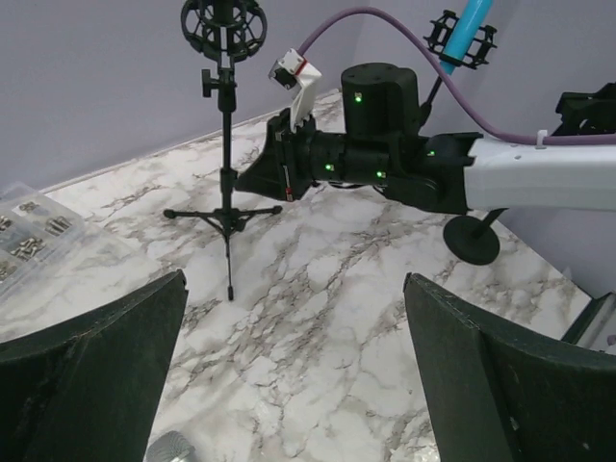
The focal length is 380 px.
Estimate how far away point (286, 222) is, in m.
0.67
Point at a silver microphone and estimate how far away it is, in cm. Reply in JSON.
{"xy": [171, 448], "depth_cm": 40.4}
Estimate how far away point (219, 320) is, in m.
0.54
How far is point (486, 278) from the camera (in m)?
0.68
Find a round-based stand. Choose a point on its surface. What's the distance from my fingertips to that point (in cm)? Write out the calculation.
Where the fingertips would meet: at (294, 283), depth ~ 14.9 cm
Round-based stand: at (474, 243), depth ~ 70.6 cm
Forward = object depth - fingertip depth = 70.6 - 14.9 = 55.7 cm
Right of the fingertips ~ 31.4 cm
Down from the fingertips ~ -0.5 cm
Distance = sqrt(forward**2 + right**2 + down**2) = sqrt(55.7**2 + 31.4**2 + (-0.5)**2) = 63.9 cm
